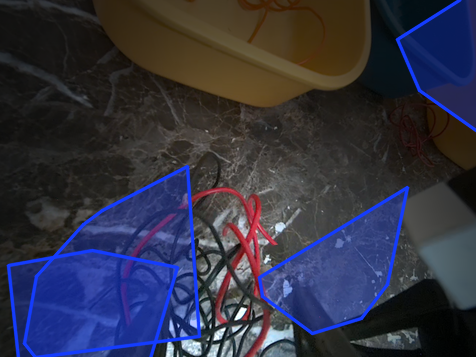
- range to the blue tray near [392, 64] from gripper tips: 0.218 m
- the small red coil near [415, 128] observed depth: 0.288 m
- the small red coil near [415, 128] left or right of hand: right
